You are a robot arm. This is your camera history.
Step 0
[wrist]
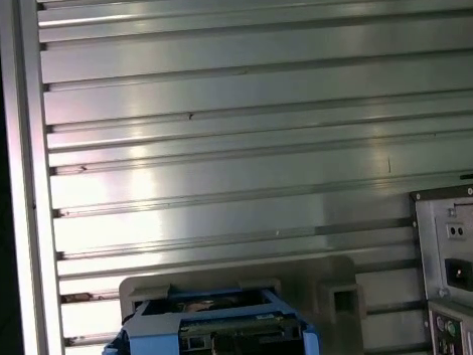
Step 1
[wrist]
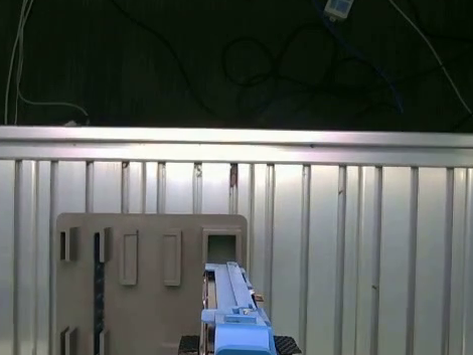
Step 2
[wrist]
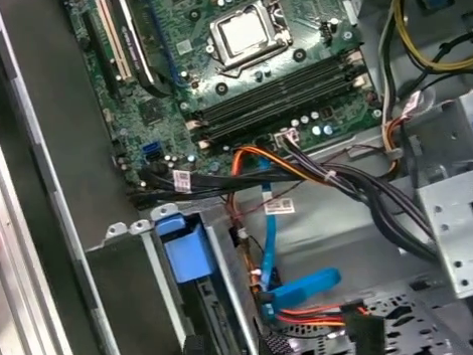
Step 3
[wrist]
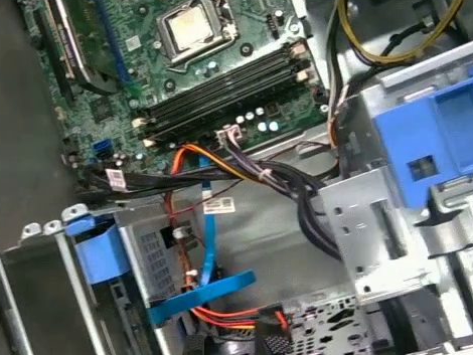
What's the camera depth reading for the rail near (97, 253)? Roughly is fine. approx. 23 centimeters
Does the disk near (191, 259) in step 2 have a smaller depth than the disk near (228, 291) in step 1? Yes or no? no
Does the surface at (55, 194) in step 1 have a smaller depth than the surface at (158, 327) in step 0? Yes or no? no
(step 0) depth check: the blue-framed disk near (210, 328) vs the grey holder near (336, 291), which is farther the grey holder
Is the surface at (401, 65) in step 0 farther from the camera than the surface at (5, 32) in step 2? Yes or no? yes
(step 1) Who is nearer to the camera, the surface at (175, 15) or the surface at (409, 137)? the surface at (409, 137)
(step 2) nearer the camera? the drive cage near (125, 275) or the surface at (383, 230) the surface at (383, 230)
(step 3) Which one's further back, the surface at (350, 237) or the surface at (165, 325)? the surface at (165, 325)
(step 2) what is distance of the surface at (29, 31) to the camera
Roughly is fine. approx. 31 centimeters
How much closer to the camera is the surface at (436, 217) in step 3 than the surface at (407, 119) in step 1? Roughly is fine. 113 centimeters
